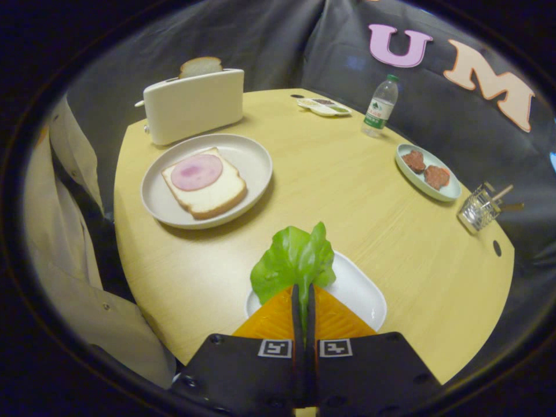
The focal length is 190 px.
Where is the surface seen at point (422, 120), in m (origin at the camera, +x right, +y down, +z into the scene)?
(0.494, -0.378, 0.458)

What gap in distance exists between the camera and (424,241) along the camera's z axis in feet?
0.805

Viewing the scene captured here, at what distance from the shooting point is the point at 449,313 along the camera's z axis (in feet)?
0.509

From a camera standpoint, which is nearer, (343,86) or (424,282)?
(424,282)

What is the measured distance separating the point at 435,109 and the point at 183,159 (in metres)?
0.746

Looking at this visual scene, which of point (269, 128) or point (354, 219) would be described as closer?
point (354, 219)

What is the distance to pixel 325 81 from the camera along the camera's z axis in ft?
2.235

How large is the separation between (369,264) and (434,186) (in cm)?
30.3

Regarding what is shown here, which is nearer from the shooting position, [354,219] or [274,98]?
[354,219]

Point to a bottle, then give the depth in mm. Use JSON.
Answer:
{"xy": [381, 105], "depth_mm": 365}

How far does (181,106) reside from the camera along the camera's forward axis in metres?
0.293

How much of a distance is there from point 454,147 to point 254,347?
2.486 feet

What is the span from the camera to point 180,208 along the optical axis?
0.810 feet

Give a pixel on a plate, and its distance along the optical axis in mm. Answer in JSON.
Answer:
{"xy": [249, 153], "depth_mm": 326}

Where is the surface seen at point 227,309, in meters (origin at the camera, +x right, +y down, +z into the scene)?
(-0.060, 0.124, 0.175)

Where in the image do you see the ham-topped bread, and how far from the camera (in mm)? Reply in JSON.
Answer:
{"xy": [204, 185], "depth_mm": 254}

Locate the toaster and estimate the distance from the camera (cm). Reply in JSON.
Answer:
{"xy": [194, 106], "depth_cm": 31.4}

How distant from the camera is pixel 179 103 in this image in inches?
11.22

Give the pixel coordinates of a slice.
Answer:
[200, 66]

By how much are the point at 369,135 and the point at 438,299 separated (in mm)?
485

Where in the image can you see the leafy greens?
[293,260]

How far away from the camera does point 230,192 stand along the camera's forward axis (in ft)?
0.820

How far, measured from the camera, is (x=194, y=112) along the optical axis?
1.068 ft
